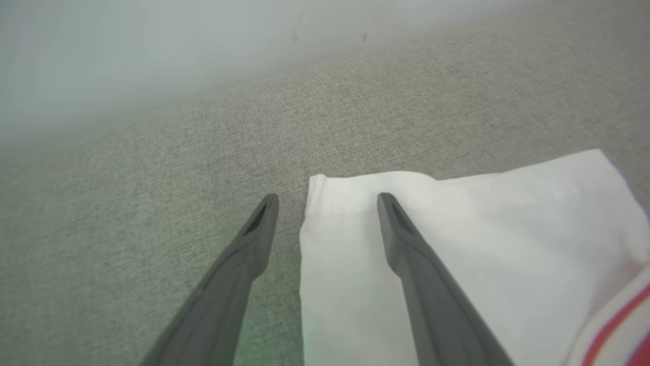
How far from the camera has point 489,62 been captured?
0.546ft

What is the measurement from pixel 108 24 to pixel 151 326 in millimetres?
251

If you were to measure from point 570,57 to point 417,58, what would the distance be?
12.2cm

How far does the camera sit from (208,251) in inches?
4.02

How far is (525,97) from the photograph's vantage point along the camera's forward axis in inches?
5.86

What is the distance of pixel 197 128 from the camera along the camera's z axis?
134 millimetres

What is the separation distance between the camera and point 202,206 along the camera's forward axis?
0.363 feet

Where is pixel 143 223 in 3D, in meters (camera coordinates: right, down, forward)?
(-0.082, 0.013, 0.108)

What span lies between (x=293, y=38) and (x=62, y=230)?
0.270 metres

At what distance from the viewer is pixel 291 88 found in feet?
0.485

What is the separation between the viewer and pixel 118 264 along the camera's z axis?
3.96 inches

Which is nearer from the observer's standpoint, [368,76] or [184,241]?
[184,241]

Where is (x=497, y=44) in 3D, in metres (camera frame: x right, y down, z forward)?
(0.130, -0.112, 0.178)

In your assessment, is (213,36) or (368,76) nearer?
(368,76)

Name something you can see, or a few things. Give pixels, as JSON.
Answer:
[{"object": "white sleeve", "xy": [483, 229]}]

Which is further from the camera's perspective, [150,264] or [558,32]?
[558,32]

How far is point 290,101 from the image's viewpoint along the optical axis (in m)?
0.142

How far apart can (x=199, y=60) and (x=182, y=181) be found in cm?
20.3
